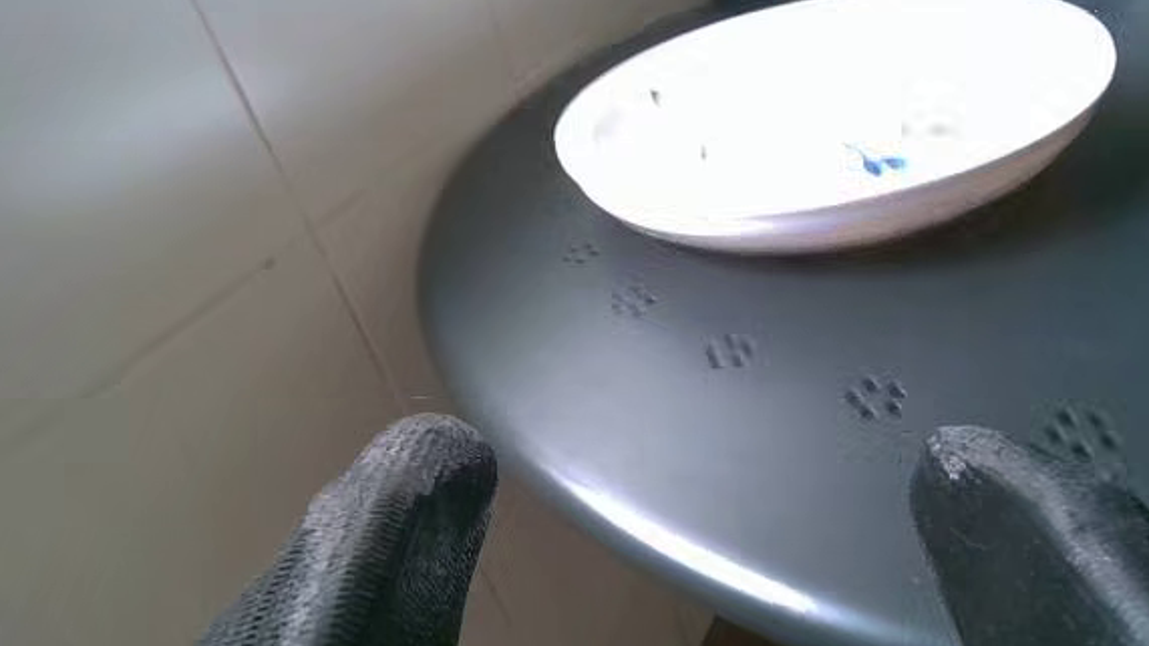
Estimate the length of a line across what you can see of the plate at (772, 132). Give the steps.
Physical size ~ 21.0 cm
Endpoints: (562, 168), (1113, 76)
Apparent size = sqrt((1113 - 562)**2 + (168 - 76)**2) = 559 px
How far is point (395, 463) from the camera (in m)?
0.085
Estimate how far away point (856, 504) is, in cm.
21.9
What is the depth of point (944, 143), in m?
0.340
